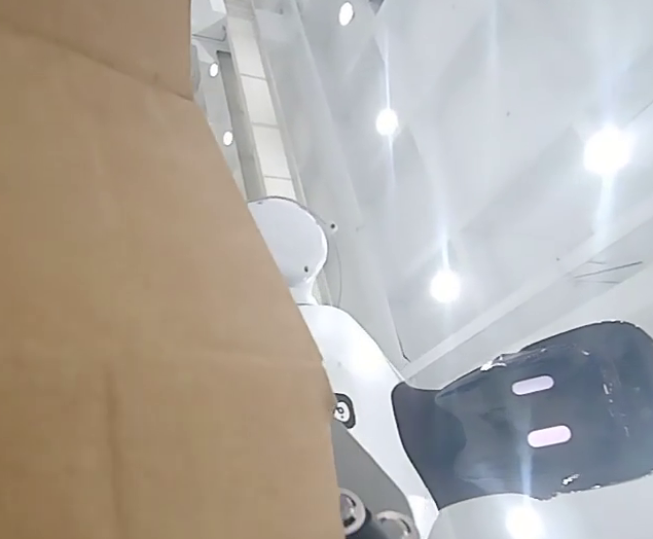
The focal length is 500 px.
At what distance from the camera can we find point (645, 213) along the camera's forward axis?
4.122 m

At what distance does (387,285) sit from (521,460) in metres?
5.311

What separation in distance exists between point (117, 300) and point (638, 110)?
16.334ft

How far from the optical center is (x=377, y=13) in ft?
19.647

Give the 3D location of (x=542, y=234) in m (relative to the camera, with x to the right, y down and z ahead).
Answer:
(1.892, -0.295, 4.640)

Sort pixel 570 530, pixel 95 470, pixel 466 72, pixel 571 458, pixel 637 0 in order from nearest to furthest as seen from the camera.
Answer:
pixel 95 470 → pixel 571 458 → pixel 570 530 → pixel 637 0 → pixel 466 72

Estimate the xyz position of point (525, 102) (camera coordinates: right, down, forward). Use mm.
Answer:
(1729, -1426, 4806)

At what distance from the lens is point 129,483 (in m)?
0.052

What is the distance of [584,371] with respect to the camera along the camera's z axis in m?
0.468

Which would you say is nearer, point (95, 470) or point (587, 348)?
point (95, 470)

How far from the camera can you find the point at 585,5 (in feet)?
14.802

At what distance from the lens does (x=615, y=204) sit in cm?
430.1

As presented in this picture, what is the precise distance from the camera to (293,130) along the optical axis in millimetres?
6840

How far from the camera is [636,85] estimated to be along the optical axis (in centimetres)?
425.5

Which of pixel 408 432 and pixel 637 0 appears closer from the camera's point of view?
pixel 408 432

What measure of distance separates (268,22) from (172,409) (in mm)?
7751

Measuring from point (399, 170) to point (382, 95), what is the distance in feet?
2.818

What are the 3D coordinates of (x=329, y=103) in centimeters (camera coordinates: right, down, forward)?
(2.0, -195.8, 646.8)

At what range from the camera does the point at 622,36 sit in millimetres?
4321

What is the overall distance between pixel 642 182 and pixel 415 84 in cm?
238.5

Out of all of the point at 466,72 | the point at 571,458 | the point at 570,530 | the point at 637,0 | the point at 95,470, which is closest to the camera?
the point at 95,470

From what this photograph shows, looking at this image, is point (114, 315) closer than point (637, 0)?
Yes

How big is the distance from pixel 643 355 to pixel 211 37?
7.570 m
